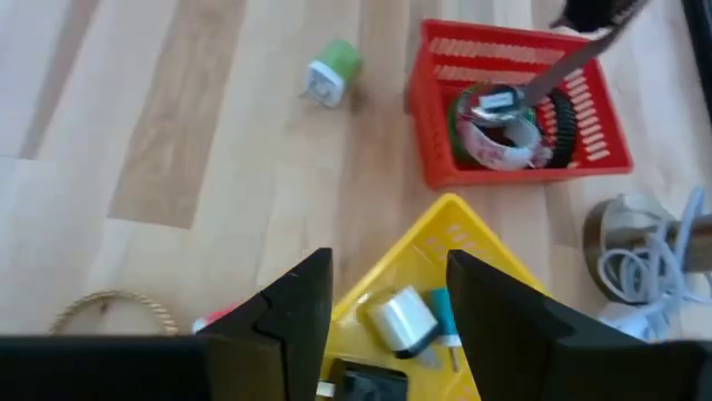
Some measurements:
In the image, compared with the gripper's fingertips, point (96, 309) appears lower.
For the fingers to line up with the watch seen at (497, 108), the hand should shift 8.8 cm to the right.
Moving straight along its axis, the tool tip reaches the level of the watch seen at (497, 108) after 16.5 cm.
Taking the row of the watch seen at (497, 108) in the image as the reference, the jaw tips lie below it.
